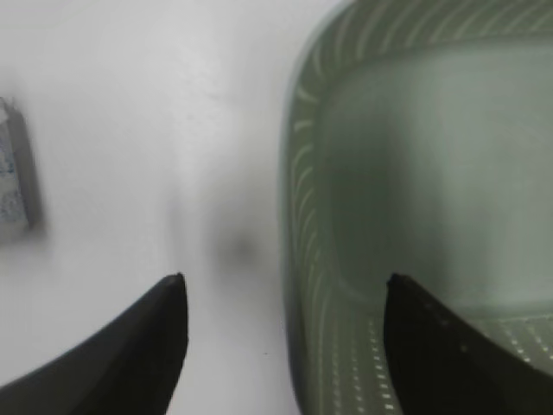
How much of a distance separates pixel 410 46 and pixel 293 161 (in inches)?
2.74

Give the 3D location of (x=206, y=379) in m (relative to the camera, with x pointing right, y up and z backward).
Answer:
(-0.036, -0.091, -0.213)

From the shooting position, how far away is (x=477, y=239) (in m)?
0.199

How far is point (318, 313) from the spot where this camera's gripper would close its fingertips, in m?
0.081

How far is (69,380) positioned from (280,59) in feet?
0.485

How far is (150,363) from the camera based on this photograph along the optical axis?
0.091 meters

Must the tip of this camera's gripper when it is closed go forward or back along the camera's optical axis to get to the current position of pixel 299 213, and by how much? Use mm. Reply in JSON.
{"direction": "forward", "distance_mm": 75}

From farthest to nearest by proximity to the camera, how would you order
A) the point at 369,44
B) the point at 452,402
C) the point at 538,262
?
1. the point at 538,262
2. the point at 369,44
3. the point at 452,402

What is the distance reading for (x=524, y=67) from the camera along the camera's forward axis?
18.4 cm

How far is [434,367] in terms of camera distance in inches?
3.44

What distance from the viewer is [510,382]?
0.228 ft

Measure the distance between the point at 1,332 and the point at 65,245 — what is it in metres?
0.056

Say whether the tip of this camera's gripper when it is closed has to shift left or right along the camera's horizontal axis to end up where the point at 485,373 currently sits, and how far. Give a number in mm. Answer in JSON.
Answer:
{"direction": "right", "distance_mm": 33}

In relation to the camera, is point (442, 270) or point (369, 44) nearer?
point (369, 44)

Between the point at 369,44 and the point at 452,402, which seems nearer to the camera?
the point at 452,402

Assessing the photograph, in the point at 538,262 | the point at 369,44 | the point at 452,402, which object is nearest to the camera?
the point at 452,402

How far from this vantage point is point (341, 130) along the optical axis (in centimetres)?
18.8

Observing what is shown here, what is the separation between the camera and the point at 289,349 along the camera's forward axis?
0.210m

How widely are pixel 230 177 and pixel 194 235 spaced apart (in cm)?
3.2

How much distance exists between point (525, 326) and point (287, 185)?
129 mm

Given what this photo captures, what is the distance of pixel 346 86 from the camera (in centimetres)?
18.5

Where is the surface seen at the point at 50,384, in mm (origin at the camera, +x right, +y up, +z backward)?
(-37, -30, -69)

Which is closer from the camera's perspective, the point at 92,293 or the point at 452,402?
the point at 452,402

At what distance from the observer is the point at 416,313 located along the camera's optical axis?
3.76 inches

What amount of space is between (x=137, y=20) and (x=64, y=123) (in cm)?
5.5

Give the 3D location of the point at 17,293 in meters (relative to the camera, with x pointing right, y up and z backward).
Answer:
(-0.123, -0.046, -0.202)

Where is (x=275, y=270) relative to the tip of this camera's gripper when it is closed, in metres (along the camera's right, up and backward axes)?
(-0.004, -0.003, -0.082)
